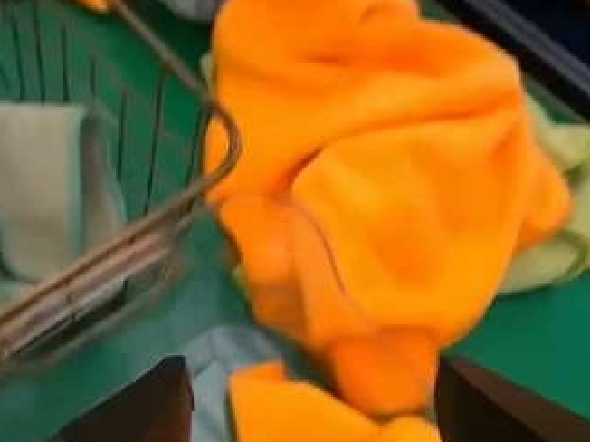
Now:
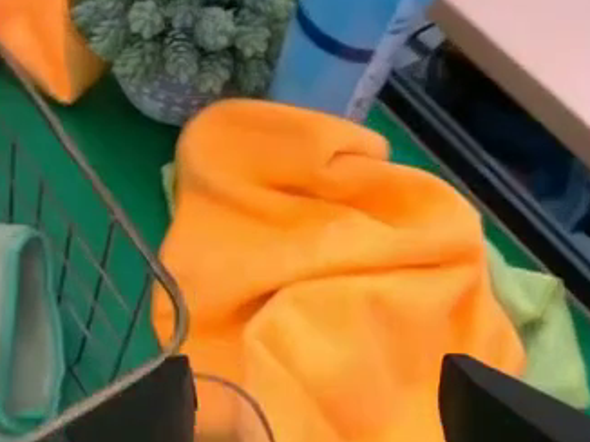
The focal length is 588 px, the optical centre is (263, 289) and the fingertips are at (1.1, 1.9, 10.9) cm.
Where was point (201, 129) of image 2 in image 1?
[234, 10]
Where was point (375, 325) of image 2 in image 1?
[417, 170]
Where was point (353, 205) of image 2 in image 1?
[386, 63]
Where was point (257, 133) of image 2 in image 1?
[287, 3]
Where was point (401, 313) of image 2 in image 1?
[442, 158]
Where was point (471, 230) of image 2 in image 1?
[506, 74]
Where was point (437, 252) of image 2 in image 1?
[472, 100]
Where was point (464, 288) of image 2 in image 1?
[503, 133]
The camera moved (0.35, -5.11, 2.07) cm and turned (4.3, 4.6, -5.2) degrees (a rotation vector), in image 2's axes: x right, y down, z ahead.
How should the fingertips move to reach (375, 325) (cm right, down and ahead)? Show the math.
Same point in image 1: (417, 170)
Lens distortion: small
Corrected for the turn = (417, 170) rotated by (-4.3, -4.6, 5.2) degrees = (374, 229)
Parallax in y = 229 - 325 = -96 px
Pixels from centre = 229 - 289 = -60 px
Depth = (focal length * move down - pixels from centre * move ahead) / parallax = (588 * (-5.11) - (-60) * 2.07) / (-96) = (-3004.68 - (-124.2)) / (-96) = -2880.48 / (-96) = 30.0 cm
Right of the camera = (x - centre x) * depth / focal length = (375 - 263) * 30.0 / 588 = 5.7 cm
Down from the camera = (y - centre y) * depth / focal length = (325 - 289) * 30.0 / 588 = 1.8 cm
From the fingertips = (right, down, depth) - fingertips = (5.7, 1.8, 30.0) - (1.1, 1.9, 10.9) = (4.6, -0.1, 19.1) cm
Between the fingers? no
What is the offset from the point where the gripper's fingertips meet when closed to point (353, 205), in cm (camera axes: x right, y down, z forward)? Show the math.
Same point in image 1: (386, 63)
Lens distortion: small
Corrected for the turn = (386, 63) rotated by (-4.3, -4.6, 5.2) degrees = (352, 125)
Parallax in y = 125 - 205 = -80 px
Pixels from centre = 125 - 289 = -164 px
Depth = (focal length * move down - pixels from centre * move ahead) / parallax = (588 * (-5.11) - (-164) * 2.07) / (-80) = (-3004.68 - (-339.48)) / (-80) = -2665.2 / (-80) = 33.3 cm
Right of the camera = (x - centre x) * depth / focal length = (353 - 263) * 33.3 / 588 = 5.1 cm
Down from the camera = (y - centre y) * depth / focal length = (205 - 289) * 33.3 / 588 = -4.8 cm
From the fingertips = (right, down, depth) - fingertips = (5.1, -4.8, 33.3) - (1.1, 1.9, 10.9) = (4.0, -6.7, 22.4) cm
Between the fingers? no
